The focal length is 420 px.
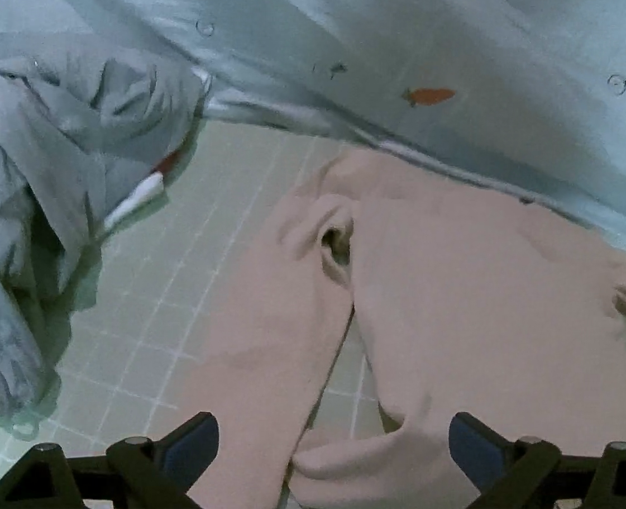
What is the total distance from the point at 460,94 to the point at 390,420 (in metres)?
0.390

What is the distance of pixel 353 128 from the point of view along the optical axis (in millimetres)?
571

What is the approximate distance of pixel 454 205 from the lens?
1.663 feet

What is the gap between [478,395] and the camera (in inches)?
12.40

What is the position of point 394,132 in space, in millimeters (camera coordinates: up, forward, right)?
(170, 552, 109)

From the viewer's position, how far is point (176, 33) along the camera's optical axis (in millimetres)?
531

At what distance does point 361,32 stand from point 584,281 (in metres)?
0.400

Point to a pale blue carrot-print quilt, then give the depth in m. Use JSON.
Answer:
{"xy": [502, 26], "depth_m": 0.396}

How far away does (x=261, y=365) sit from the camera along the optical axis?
322mm

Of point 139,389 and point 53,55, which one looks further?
point 53,55

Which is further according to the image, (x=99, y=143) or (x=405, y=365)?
(x=99, y=143)

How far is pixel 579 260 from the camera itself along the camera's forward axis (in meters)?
0.463

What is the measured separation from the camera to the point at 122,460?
0.081m

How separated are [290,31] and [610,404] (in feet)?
1.822

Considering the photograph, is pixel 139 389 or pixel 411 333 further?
pixel 411 333

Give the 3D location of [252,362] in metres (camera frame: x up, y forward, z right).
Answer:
(-0.085, 0.324, -0.049)

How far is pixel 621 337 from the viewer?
374 mm

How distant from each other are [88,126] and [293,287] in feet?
0.884
